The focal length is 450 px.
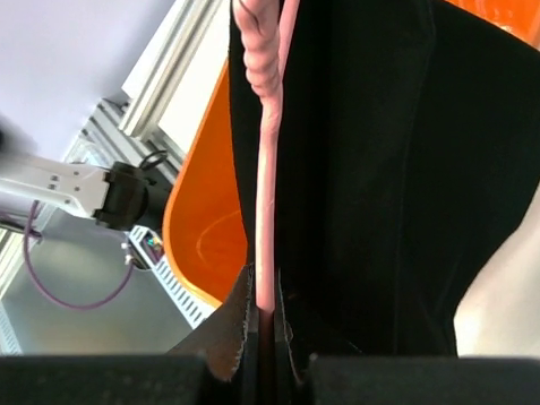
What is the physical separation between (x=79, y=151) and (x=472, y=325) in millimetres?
744

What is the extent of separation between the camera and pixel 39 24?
70.6cm

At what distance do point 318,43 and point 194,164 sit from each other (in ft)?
1.078

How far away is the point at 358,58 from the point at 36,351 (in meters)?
0.865

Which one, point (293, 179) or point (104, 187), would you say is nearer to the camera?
point (293, 179)

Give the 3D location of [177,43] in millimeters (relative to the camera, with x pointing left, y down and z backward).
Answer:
(149, -255, -719)

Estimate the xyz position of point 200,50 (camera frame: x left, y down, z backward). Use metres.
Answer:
(0.114, -0.251, -0.738)

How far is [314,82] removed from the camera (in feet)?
0.491

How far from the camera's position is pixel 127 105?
0.844 m

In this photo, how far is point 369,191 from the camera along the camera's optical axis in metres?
0.149

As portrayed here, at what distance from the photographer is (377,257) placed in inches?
5.91

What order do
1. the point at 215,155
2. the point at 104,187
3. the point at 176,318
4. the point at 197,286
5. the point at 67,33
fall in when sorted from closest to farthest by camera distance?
the point at 197,286, the point at 215,155, the point at 104,187, the point at 176,318, the point at 67,33

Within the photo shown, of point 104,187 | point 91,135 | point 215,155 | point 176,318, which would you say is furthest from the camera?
point 91,135

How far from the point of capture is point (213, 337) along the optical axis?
8.4cm

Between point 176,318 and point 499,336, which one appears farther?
point 176,318

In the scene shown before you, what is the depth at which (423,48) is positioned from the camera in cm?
14.6

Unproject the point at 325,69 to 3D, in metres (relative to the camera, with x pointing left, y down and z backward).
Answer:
(-0.019, -0.045, -0.151)

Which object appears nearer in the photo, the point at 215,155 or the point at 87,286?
the point at 215,155

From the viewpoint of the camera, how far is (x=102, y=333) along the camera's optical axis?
0.720 metres

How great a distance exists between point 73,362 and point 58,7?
0.816 metres

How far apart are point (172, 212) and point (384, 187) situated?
336 millimetres

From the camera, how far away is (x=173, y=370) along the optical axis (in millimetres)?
32

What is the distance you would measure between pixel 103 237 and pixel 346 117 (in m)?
0.701
